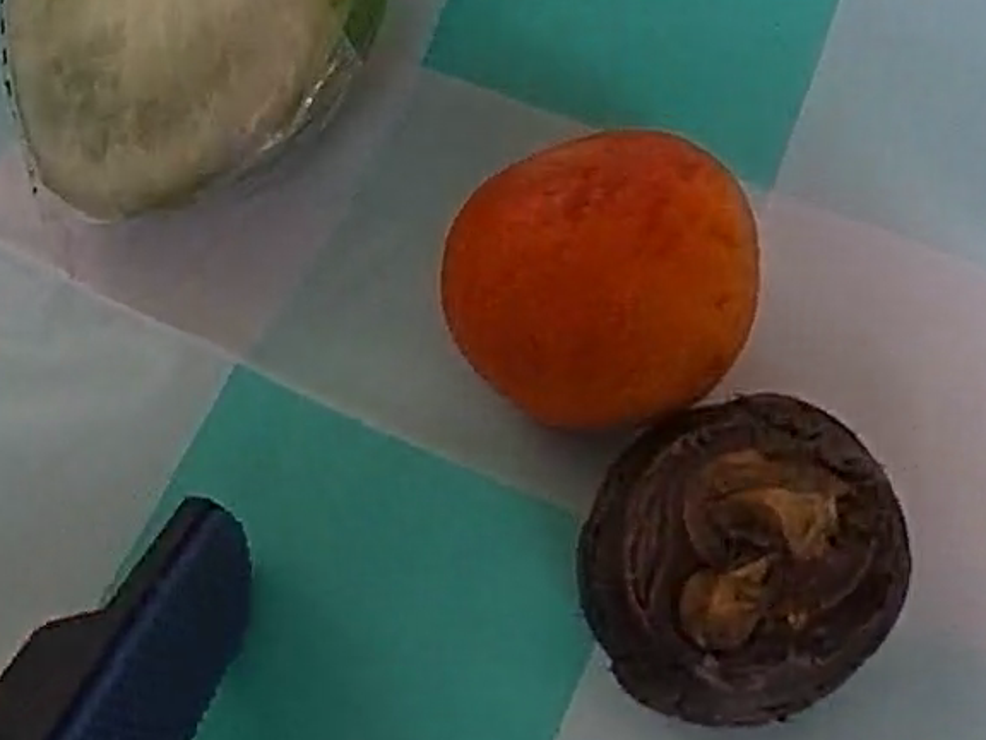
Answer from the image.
What's the z-distance of the dark fruit at (743, 545) from the camera? Report lengths in centimeters. Roughly is fine. 11
Looking at the dark fruit at (743, 545), how wide is it? Report lengths in centimeters. Roughly is fine. 4
